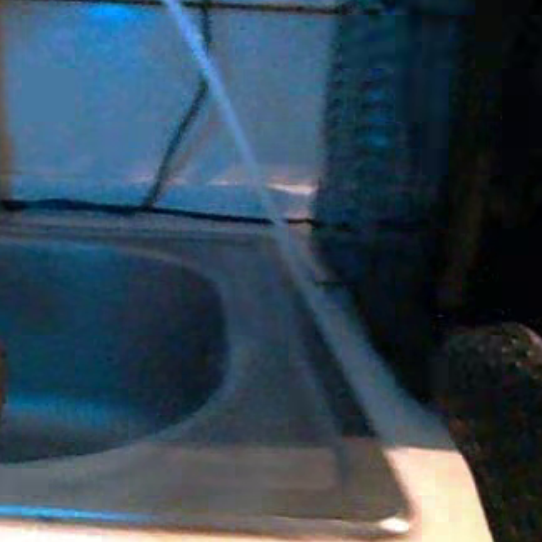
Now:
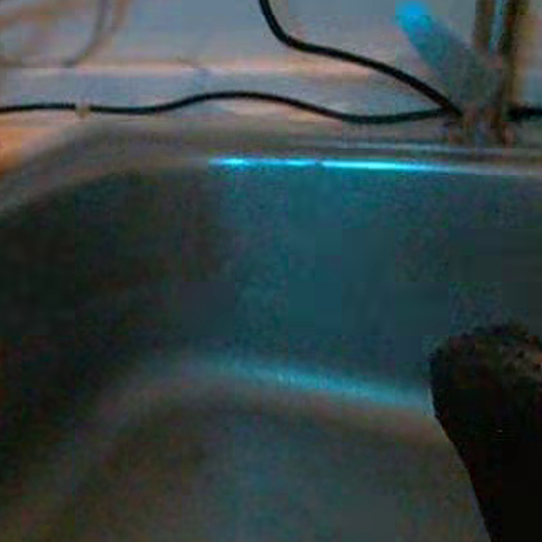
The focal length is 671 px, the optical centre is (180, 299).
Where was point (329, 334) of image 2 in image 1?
out of view
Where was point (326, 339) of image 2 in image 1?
out of view
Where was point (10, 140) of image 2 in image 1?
out of view
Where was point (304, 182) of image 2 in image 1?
out of view
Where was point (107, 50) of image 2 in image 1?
out of view
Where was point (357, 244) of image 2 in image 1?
out of view
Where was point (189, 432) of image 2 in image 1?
out of view
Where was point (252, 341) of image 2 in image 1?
out of view
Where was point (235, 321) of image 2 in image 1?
out of view
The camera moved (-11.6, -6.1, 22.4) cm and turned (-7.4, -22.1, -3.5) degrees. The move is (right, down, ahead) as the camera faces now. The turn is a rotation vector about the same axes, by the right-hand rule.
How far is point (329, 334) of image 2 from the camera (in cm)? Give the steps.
Match in image 1: out of view, so can't triangulate
Depth ≈ 43.9 cm
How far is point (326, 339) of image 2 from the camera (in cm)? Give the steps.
Match in image 1: out of view, so can't triangulate
Depth ≈ 44.1 cm
